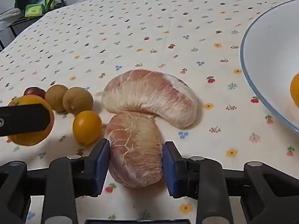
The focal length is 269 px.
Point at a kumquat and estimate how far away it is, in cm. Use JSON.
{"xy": [87, 127], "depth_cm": 19.6}
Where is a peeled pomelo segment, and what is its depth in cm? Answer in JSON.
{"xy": [135, 153], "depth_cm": 13.4}
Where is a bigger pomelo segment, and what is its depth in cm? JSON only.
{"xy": [150, 96], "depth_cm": 20.4}
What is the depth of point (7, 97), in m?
0.303
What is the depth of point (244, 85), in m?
0.205
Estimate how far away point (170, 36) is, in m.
0.304
